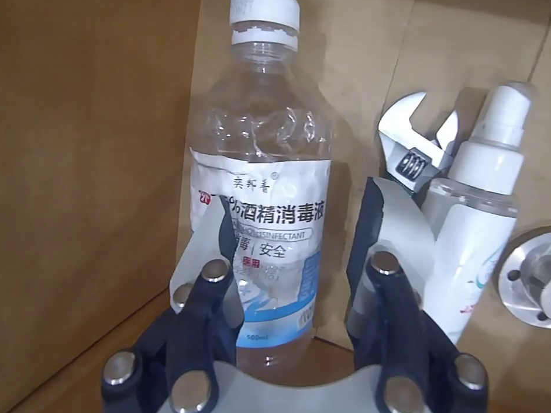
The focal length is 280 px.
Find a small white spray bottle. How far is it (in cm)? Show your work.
Position in the image: (469, 210)
Endpoints: (428, 192), (514, 222)
Size in pixels = √((514 − 428)² + (222 − 192)²) = 91 px
Actual size ≈ 3.7 cm
Depth = focal length × actual size ÷ size in pixels = 280 × 3.7 ÷ 91 = 11.4 cm
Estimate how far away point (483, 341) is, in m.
0.160
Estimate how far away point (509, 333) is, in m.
0.156
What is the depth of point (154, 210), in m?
0.168
